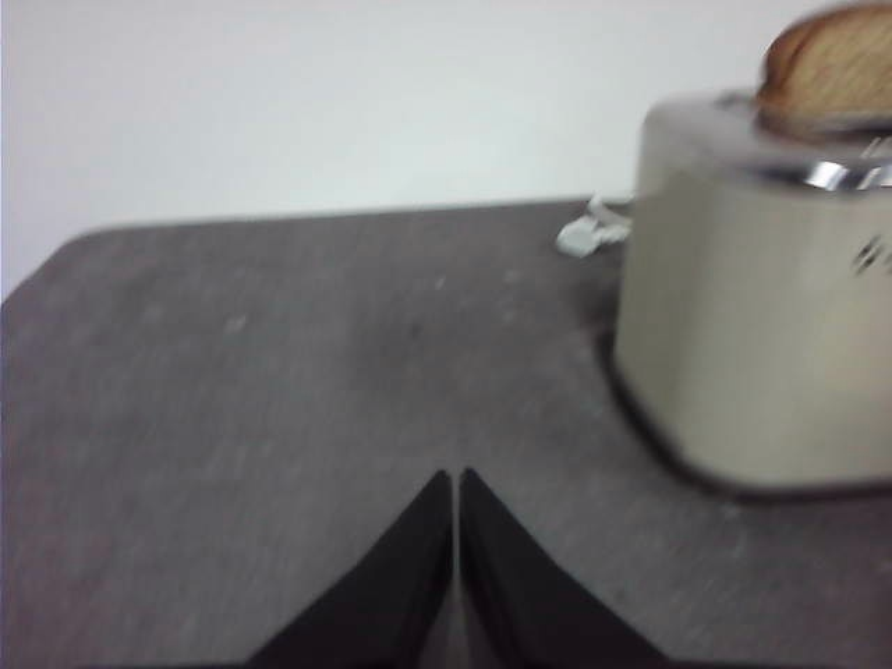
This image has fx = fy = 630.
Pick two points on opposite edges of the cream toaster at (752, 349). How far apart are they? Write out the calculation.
Physical size ≈ 19.5 cm
Edge pixels: (752, 101), (752, 487)
Size in the image = 487 - 101 = 386 px
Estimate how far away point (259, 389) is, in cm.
43.0
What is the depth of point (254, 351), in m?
0.472
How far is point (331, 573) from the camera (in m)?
0.300
